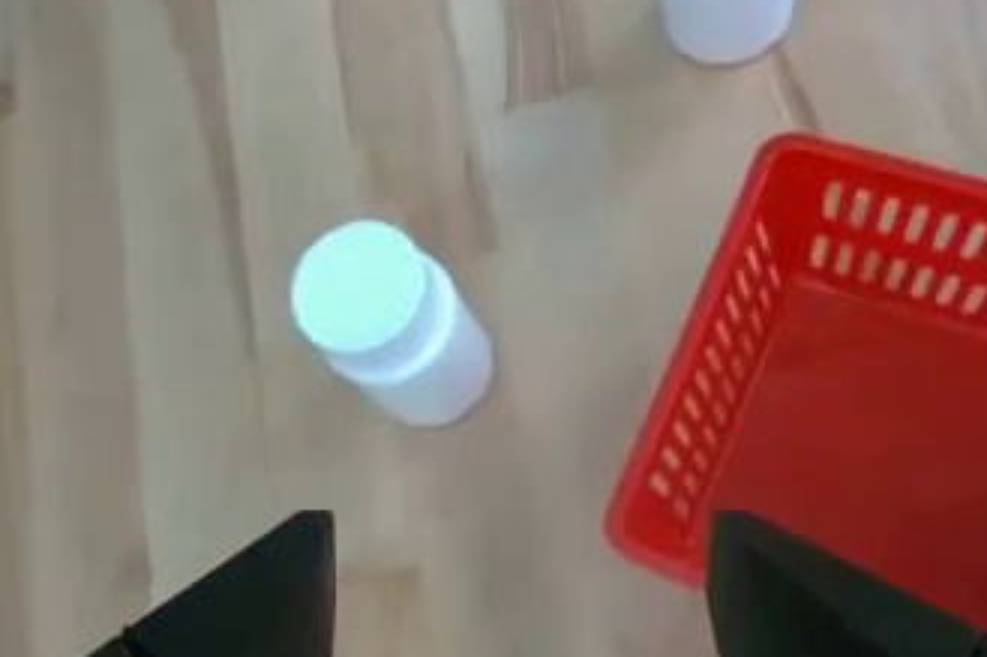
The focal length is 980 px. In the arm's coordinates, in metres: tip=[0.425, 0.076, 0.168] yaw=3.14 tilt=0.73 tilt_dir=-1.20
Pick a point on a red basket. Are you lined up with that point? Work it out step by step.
Red basket: at (931, 307)
Spot straight below the gripper: (688, 648)
Offset right in the image ~ 0.073 m
Offset up in the image ~ 0.090 m
Image right, in the arm's axes = (cos(yaw), sin(yaw)) = (cos(3.14), sin(3.14)) = (-1.000, 0.002)
Image up, in the arm's axes = (-sin(yaw), cos(yaw)) = (-0.002, -1.000)
Move = offset right * image right + offset up * image up = 0.073 * (-1.000, 0.002) + 0.090 * (-0.002, -1.000) = (-0.073, -0.090) m
Goal = tip + move = (0.425, 0.076) + (-0.073, -0.090) = (0.352, -0.014) m
Distance to move = sqrt((-0.073)**2 + (-0.090)**2) = 0.116 m
Lined up (within 0.02 m)? 0.116 >= 0.02, so no
